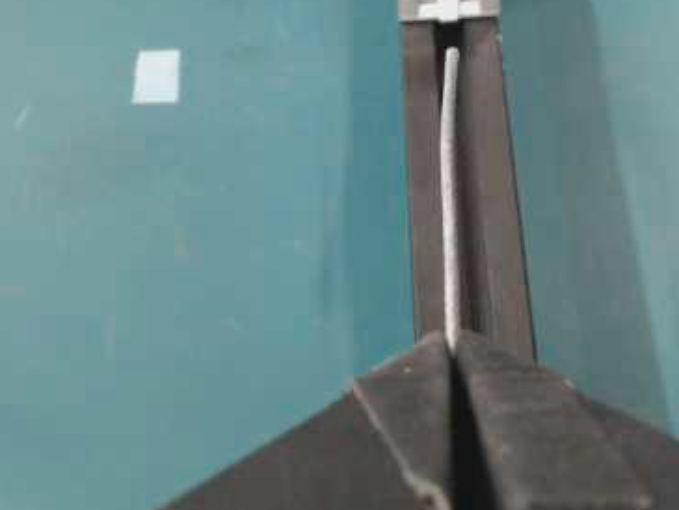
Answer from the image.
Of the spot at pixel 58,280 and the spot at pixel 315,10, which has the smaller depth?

The spot at pixel 58,280.

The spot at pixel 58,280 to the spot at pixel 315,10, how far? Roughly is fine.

10 cm.

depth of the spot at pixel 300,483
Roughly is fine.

9 cm.

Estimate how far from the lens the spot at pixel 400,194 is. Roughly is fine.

27 cm.

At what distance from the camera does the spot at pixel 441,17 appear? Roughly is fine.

24 cm.

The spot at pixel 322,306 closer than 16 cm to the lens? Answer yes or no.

No.

